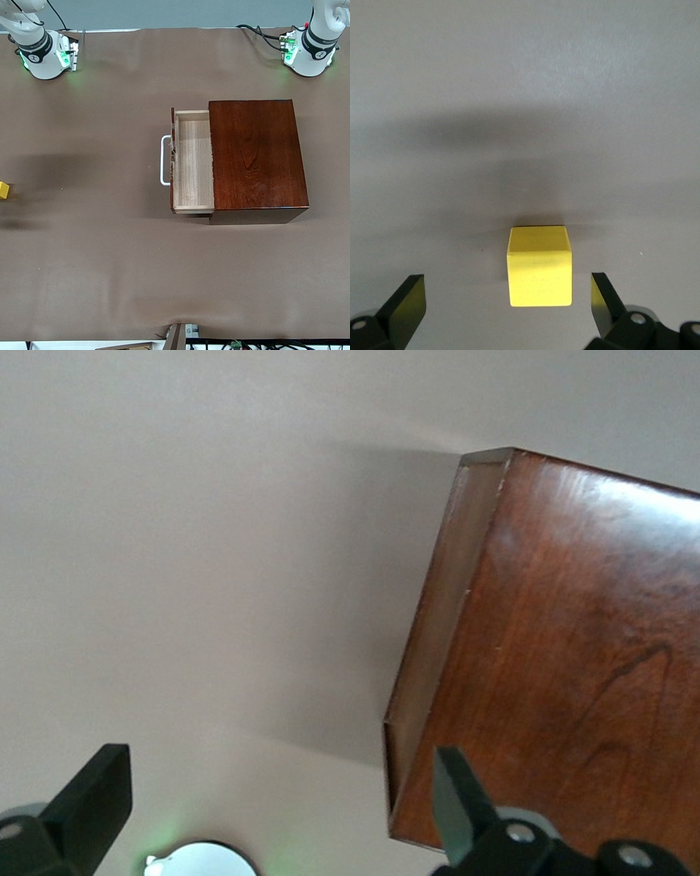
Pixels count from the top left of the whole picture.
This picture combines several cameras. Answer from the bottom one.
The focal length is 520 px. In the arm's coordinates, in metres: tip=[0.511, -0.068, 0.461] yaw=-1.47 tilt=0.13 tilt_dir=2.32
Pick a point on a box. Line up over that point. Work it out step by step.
Box: pixel (574, 664)
Spot straight below the gripper: (344, 565)
Error right in the image: about 0.190 m
Error up in the image: about -0.049 m
Image right, in the arm's axes = (cos(yaw), sin(yaw)) = (cos(-1.47), sin(-1.47)) = (0.101, -0.995)
Image up, in the arm's axes = (-sin(yaw), cos(yaw)) = (0.995, 0.101)
Move = error right * image right + error up * image up = 0.190 * (0.101, -0.995) + (-0.049) * (0.995, 0.101) = (-0.030, -0.194) m
New position = tip + move = (0.511, -0.068) + (-0.030, -0.194) = (0.481, -0.262) m
Distance to move = sqrt((-0.030)^2 + (-0.194)^2) = 0.196 m
Lined up before the move (within 0.02 m)? 0.196 >= 0.02, so no
